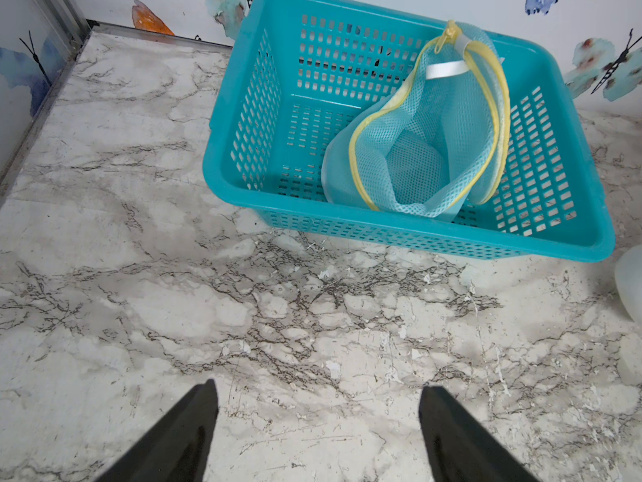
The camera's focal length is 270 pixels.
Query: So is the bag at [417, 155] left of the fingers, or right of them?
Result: Horizontally, the bag at [417, 155] is offset from the gripper to the right.
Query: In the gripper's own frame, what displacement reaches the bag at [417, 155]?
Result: The fingertips will meet the bag at [417, 155] after a gripper-frame move of 12.5 cm right, 2.7 cm up and 28.7 cm forward.
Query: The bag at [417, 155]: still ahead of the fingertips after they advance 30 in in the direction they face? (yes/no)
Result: no
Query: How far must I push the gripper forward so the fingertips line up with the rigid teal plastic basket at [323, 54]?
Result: Depth-wise, along the approach, the rigid teal plastic basket at [323, 54] lies in front of the fingers by 34.2 cm.
